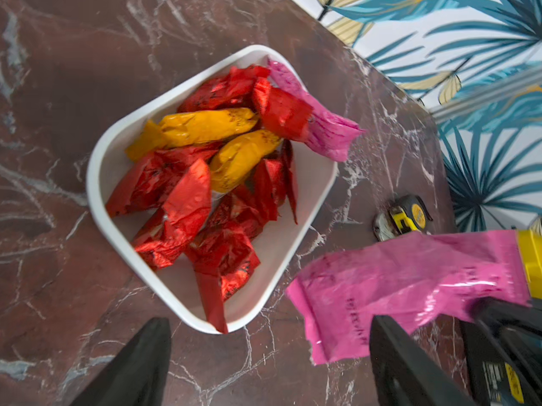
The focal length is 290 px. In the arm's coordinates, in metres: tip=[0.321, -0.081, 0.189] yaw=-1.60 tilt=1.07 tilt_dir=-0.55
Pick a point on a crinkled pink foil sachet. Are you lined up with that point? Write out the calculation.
Crinkled pink foil sachet: at (334, 132)
Where the gripper would land if lowered vertically: (113, 308)
Error right in the image ≈ 0.152 m
Error up in the image ≈ 0.152 m
Image right, in the arm's axes = (cos(yaw), sin(yaw)) = (cos(-1.60), sin(-1.60)) = (-0.029, -1.000)
Image up, in the arm's axes = (-sin(yaw), cos(yaw)) = (1.000, -0.029)
Move = error right * image right + error up * image up = 0.152 * (-0.029, -1.000) + 0.152 * (1.000, -0.029) = (0.148, -0.156) m
New position = tip + move = (0.321, -0.081) + (0.148, -0.156) = (0.469, -0.237) m
Length of the move = sqrt(0.148^2 + (-0.156)^2) = 0.215 m
Lined up (within 0.02 m)? 0.215 >= 0.02, so no
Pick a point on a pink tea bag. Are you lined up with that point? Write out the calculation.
Pink tea bag: at (416, 277)
Where the gripper would land if lowered vertically: (113, 308)
Error right in the image ≈ 0.093 m
Error up in the image ≈ 0.017 m
Image right, in the arm's axes = (cos(yaw), sin(yaw)) = (cos(-1.60), sin(-1.60)) = (-0.029, -1.000)
Image up, in the arm's axes = (-sin(yaw), cos(yaw)) = (1.000, -0.029)
Move = error right * image right + error up * image up = 0.093 * (-0.029, -1.000) + 0.017 * (1.000, -0.029) = (0.014, -0.093) m
New position = tip + move = (0.321, -0.081) + (0.014, -0.093) = (0.335, -0.174) m
Length of the move = sqrt(0.014^2 + (-0.093)^2) = 0.094 m
Lined up (within 0.02 m)? 0.094 >= 0.02, so no
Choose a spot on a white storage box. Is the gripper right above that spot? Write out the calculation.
White storage box: at (257, 290)
Where the gripper would land if lowered vertically: (113, 308)
Error right in the image ≈ 0.089 m
Error up in the image ≈ 0.013 m
Image right, in the arm's axes = (cos(yaw), sin(yaw)) = (cos(-1.60), sin(-1.60)) = (-0.029, -1.000)
Image up, in the arm's axes = (-sin(yaw), cos(yaw)) = (1.000, -0.029)
Move = error right * image right + error up * image up = 0.089 * (-0.029, -1.000) + 0.013 * (1.000, -0.029) = (0.010, -0.089) m
New position = tip + move = (0.321, -0.081) + (0.010, -0.089) = (0.331, -0.170) m
Length of the move = sqrt(0.010^2 + (-0.089)^2) = 0.090 m
Lined up (within 0.02 m)? 0.090 >= 0.02, so no
